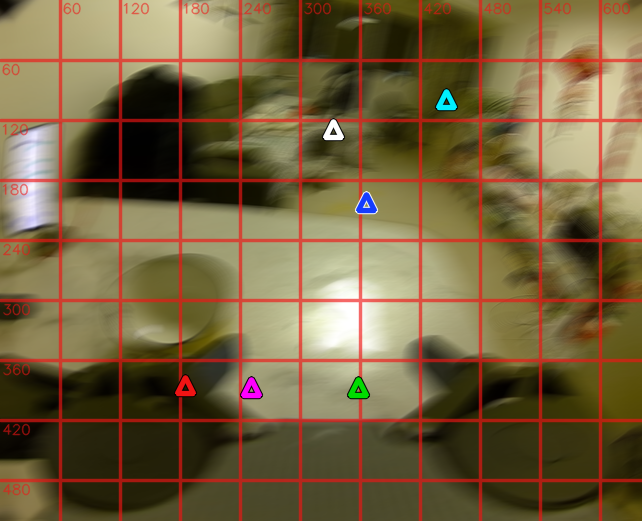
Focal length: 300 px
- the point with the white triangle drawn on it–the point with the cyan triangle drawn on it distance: 260 cm.
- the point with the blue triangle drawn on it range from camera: 242 cm.
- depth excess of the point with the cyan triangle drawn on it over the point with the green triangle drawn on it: 383 cm.
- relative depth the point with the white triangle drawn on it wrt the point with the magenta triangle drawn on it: 265 cm.
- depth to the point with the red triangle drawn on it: 7 cm.
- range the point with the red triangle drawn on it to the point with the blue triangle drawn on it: 245 cm.
